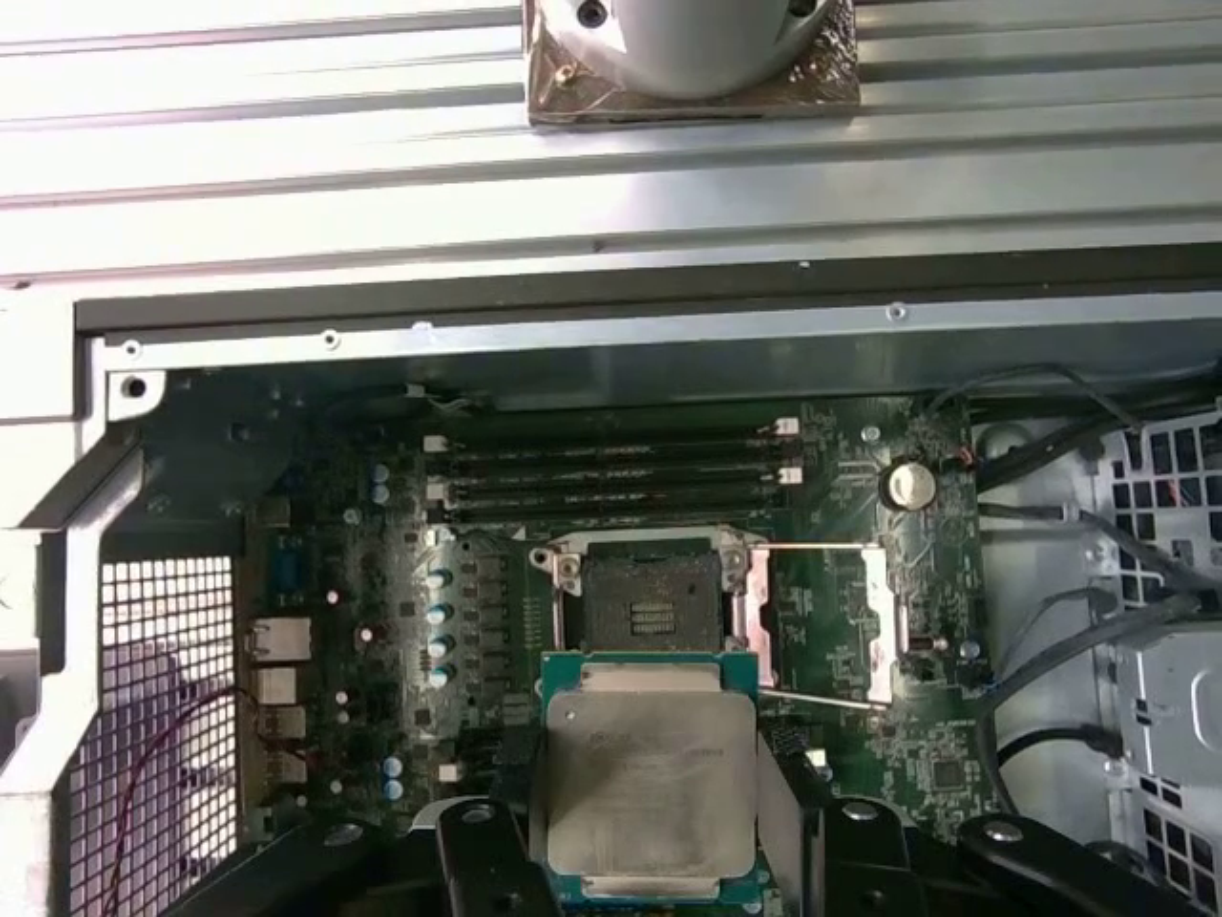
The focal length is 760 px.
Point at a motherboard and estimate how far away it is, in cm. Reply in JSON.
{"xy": [440, 553], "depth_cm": 32.9}
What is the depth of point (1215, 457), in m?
0.27
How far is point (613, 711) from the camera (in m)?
0.16
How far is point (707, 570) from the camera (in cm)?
32.2
